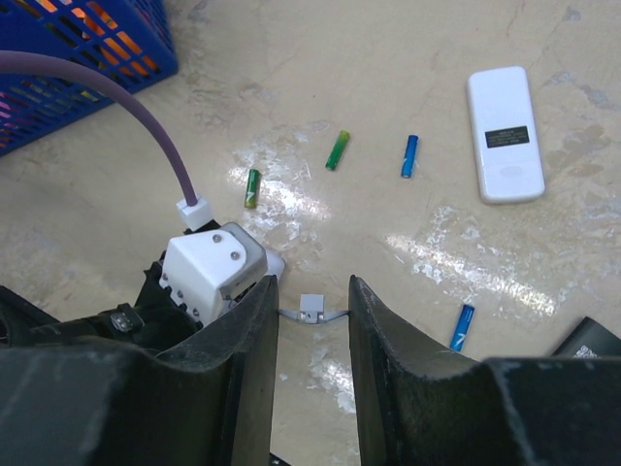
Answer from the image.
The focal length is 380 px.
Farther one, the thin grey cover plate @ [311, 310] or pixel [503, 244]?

Probably pixel [503, 244].

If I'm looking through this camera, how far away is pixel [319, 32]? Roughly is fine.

I'd estimate 44 cm.

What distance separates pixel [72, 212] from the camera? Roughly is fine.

Roughly 48 cm.

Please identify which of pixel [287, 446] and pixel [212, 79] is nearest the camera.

Pretty sure it's pixel [287, 446].

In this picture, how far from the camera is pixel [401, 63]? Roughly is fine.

Pixel [401, 63] sits about 41 cm away.

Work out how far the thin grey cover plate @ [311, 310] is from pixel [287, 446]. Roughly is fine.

Just about 30 cm.

